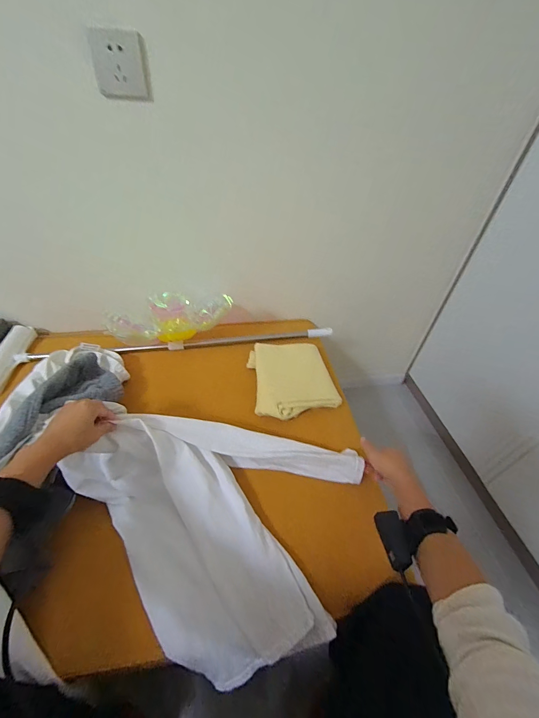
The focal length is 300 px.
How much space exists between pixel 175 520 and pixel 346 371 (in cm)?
91.9

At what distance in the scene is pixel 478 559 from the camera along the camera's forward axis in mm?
972

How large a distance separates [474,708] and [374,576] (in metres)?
0.227

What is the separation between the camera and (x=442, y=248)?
0.917m

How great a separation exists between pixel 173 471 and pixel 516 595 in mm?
1067

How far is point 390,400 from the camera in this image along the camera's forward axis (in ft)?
4.171

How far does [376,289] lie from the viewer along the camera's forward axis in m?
1.042

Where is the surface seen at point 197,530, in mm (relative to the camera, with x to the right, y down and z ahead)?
(-119, 282, 493)

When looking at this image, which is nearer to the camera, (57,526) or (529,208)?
(57,526)

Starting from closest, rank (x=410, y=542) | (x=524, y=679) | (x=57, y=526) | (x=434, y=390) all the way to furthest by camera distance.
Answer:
(x=524, y=679), (x=410, y=542), (x=57, y=526), (x=434, y=390)

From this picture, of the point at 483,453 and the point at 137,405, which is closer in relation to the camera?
the point at 137,405

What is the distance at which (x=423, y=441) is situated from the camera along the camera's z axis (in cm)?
116.2

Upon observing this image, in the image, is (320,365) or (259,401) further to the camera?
(320,365)

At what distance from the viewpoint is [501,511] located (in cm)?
89.4

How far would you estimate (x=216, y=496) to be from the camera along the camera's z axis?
0.521 m

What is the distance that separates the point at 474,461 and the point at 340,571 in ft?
2.393

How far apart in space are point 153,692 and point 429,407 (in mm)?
1116

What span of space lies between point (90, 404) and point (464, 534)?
1209 mm

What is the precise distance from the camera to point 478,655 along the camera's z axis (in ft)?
0.919

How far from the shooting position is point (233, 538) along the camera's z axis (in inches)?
19.16

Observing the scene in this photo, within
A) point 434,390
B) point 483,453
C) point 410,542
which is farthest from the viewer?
point 434,390

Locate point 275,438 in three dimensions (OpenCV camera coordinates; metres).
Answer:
(0.012, 0.160, 0.601)

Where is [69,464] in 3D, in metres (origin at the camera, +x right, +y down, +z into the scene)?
(-0.326, 0.171, 0.487)
